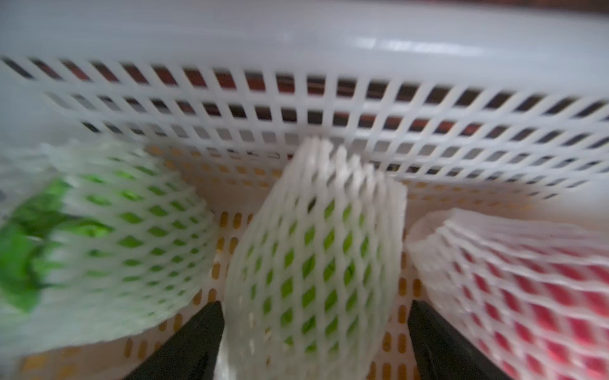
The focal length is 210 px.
(1) How far would my fingertips travel in a straight line to get to the netted red apple at (527, 296)?
Options: 3.0 cm | 8.3 cm | 13.6 cm | 5.0 cm
Solution: 8.3 cm
